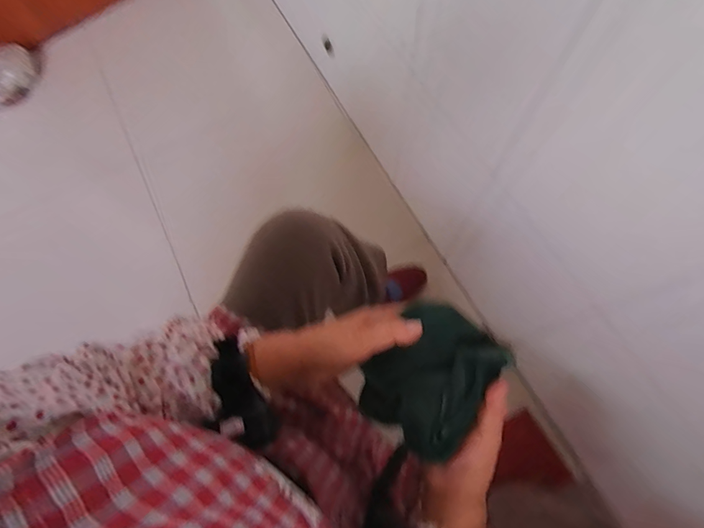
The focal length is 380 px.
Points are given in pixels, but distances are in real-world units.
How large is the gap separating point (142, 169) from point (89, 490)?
114.1 cm

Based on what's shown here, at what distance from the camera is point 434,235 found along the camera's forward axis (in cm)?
96.6

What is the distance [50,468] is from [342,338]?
235mm

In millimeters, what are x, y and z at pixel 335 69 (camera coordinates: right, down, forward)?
(-46, -537, 1053)

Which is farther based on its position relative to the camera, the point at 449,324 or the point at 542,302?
the point at 542,302

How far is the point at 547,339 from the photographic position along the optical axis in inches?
28.41

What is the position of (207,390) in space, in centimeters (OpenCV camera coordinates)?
(-13.4, 11.7, 35.2)

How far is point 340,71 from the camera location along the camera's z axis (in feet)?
3.405

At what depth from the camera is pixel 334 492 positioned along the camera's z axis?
1.322 feet

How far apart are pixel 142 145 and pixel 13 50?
2.755 feet

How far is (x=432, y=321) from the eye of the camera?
39.8 centimetres

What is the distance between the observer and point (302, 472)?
0.368 metres

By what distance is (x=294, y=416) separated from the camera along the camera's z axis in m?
0.482

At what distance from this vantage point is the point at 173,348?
356 mm

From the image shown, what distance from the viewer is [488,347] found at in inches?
14.50

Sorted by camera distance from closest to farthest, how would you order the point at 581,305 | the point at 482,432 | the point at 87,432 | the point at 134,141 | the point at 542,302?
the point at 87,432 < the point at 482,432 < the point at 581,305 < the point at 542,302 < the point at 134,141

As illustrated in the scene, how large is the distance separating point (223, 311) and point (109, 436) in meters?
0.285

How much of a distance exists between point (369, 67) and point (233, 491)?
902 millimetres

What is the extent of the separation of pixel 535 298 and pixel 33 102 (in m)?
1.800

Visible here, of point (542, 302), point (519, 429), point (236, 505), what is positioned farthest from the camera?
point (519, 429)

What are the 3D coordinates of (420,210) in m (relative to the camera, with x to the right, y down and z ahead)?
(0.184, -0.143, 1.011)

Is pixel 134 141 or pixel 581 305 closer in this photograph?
pixel 581 305

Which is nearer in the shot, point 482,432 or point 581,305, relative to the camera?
point 482,432
